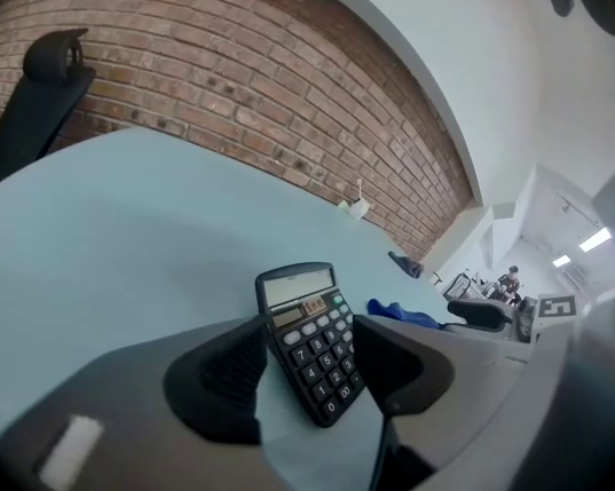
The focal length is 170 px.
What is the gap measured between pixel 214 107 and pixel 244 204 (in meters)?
0.39

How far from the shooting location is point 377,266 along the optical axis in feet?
1.56

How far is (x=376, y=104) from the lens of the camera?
1.792ft

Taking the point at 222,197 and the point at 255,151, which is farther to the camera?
the point at 255,151

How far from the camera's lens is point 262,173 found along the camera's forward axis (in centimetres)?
58.7

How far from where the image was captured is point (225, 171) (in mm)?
429

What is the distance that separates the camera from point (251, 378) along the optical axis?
0.254 ft

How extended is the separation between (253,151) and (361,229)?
52.1 centimetres

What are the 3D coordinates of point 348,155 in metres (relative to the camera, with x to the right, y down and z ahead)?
(0.174, -0.381, 0.663)

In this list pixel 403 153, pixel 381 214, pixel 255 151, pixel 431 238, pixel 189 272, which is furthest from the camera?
pixel 431 238

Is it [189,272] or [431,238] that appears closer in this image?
[189,272]

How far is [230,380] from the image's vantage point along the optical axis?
6.1cm

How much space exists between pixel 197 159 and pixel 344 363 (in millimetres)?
538

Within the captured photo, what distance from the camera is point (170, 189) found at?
0.24 m

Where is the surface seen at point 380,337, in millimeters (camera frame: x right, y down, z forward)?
(32, 41, 68)

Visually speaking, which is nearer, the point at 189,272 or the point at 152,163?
the point at 189,272

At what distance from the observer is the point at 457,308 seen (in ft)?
0.72

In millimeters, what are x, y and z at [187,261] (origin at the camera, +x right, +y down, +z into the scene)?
(-137, 20, 176)

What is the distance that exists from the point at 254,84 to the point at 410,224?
1.21m

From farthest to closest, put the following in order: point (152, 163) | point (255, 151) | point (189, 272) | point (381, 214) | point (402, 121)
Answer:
point (381, 214) → point (402, 121) → point (255, 151) → point (152, 163) → point (189, 272)

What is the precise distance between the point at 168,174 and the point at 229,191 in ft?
0.43

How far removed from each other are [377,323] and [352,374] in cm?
10.6

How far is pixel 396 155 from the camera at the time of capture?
727 millimetres
